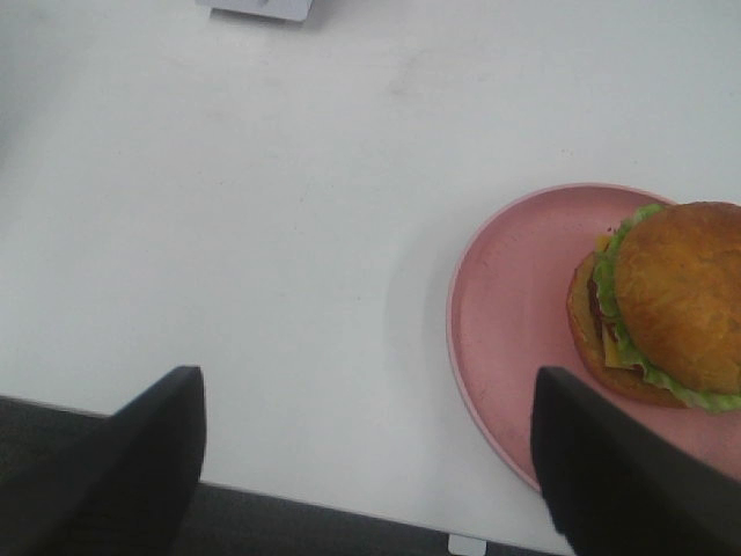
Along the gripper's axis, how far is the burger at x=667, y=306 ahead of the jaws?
about 18.9 cm
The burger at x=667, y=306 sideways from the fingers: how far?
right: 16.9 cm
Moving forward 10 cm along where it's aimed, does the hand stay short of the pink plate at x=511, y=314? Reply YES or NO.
YES
